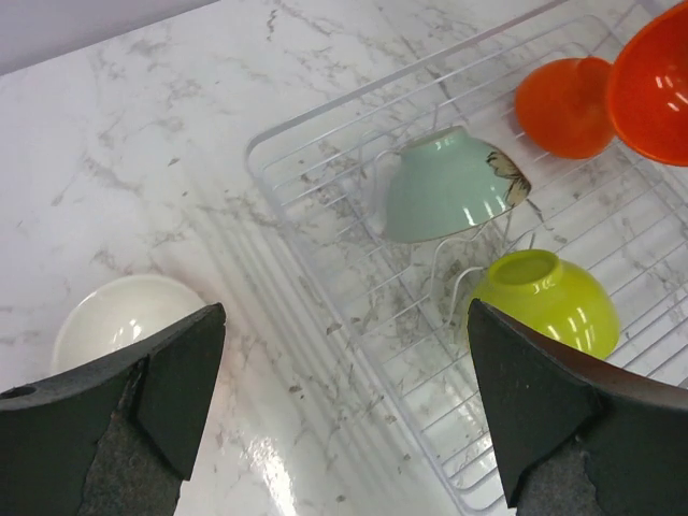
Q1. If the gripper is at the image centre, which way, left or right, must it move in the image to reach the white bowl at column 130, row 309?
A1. left

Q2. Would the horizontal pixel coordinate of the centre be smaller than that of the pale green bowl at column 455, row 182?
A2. yes

